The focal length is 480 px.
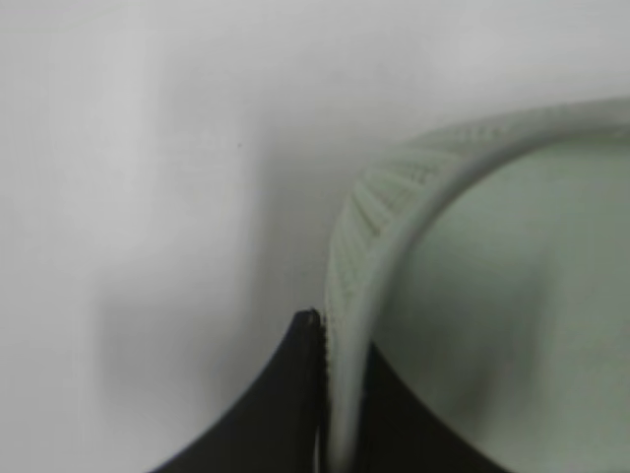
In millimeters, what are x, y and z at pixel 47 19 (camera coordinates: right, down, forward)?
(-84, -63, 153)

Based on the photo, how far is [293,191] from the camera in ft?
0.587

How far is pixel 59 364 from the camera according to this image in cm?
18.1

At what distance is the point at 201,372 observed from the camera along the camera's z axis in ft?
0.624

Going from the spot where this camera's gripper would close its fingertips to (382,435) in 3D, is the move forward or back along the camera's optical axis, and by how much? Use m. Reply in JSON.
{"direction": "back", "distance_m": 0.051}

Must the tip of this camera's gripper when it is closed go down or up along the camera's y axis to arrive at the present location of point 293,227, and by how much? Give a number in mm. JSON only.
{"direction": "up", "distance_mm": 29}

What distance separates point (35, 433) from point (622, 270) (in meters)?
0.222

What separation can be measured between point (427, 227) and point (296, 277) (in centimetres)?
5.5

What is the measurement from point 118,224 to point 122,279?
2.1cm

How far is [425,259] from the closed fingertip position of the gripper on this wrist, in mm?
58

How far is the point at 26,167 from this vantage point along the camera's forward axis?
163mm

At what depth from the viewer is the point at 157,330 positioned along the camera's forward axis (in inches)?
7.25

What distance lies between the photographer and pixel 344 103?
17.5cm

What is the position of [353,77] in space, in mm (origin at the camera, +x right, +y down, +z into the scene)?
(14, -51, 173)

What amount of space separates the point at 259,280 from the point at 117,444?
8.6 cm

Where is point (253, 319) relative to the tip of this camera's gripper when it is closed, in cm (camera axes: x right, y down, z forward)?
(-2.6, 0.7, 6.7)

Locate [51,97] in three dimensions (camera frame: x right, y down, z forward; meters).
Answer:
(-0.086, -0.040, 0.159)

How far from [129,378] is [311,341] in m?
0.117

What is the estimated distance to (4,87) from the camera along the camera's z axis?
6.12 inches

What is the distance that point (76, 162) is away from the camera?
0.542ft

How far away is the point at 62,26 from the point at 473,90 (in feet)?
0.460

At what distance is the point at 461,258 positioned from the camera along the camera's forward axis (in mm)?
164
